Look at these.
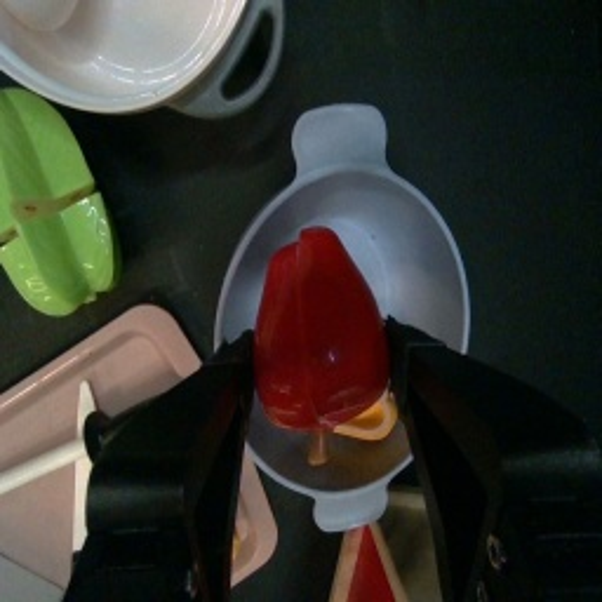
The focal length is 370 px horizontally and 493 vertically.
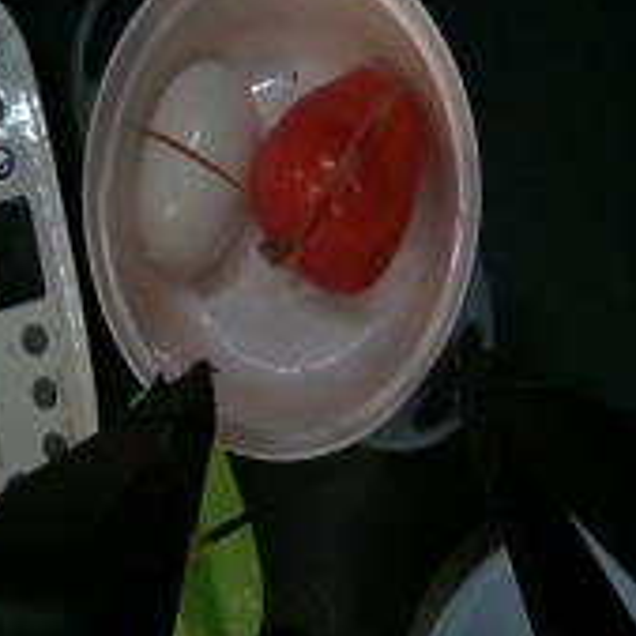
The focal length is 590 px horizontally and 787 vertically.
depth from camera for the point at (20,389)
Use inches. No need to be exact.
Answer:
8 inches.
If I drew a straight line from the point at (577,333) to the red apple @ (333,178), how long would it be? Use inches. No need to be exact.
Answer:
4 inches.
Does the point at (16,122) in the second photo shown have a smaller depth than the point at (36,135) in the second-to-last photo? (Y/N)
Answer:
N.
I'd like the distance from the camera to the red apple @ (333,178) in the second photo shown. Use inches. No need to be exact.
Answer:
7 inches.
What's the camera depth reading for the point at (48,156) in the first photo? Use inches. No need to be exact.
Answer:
6 inches.
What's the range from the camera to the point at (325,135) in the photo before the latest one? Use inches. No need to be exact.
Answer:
7 inches.
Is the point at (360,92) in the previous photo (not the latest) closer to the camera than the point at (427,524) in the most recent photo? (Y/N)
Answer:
Y.
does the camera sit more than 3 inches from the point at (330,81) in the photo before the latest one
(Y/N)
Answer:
Y.
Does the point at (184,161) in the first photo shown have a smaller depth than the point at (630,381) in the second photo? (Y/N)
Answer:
Y.
